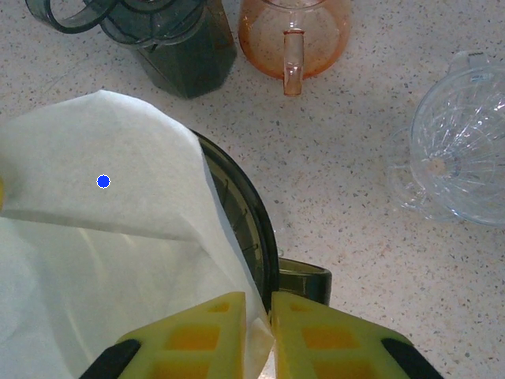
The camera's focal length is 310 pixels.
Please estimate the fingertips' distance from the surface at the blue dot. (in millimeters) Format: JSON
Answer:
{"answer_mm": 71}
